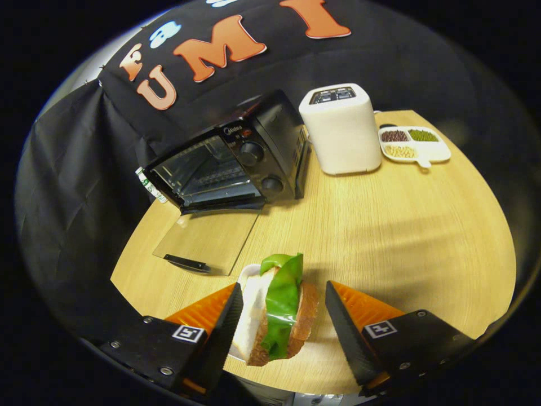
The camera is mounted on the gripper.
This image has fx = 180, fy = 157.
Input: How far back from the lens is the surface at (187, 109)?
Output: around 69.8 centimeters
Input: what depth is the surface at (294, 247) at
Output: around 27.6 centimeters
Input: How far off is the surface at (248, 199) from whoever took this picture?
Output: around 36.1 centimeters
